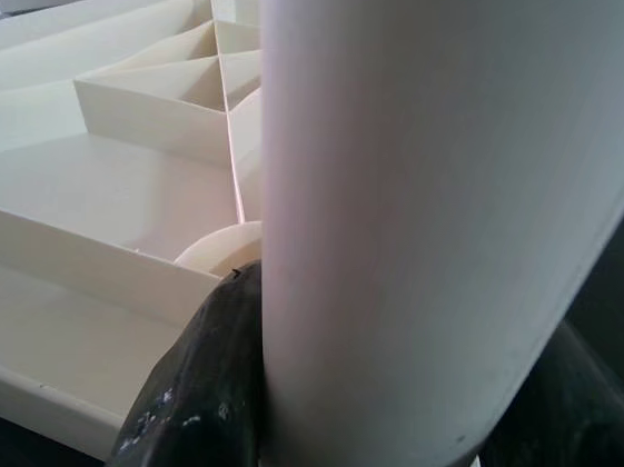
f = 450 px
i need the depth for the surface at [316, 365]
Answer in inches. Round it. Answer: About 2 inches.
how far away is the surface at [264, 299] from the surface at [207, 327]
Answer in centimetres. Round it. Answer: About 1 centimetre.
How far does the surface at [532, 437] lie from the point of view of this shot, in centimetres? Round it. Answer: About 6 centimetres.
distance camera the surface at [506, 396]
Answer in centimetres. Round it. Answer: About 6 centimetres.
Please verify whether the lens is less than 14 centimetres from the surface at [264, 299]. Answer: Yes.
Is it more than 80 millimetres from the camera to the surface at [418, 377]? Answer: No.
